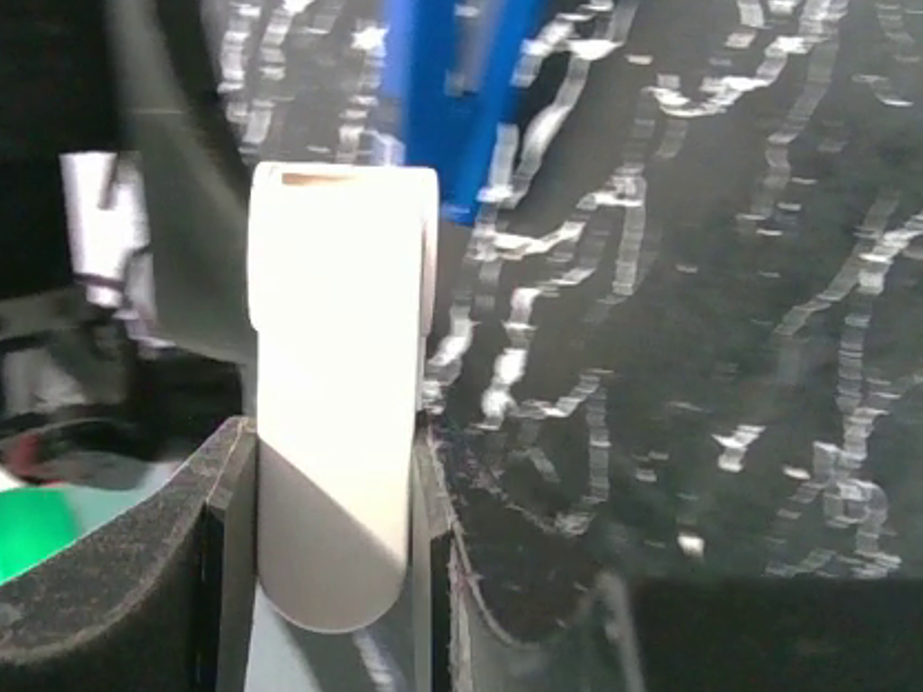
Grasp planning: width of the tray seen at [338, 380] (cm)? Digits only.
2.2
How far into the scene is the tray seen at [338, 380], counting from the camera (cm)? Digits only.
13.5
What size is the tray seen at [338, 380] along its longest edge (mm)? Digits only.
67
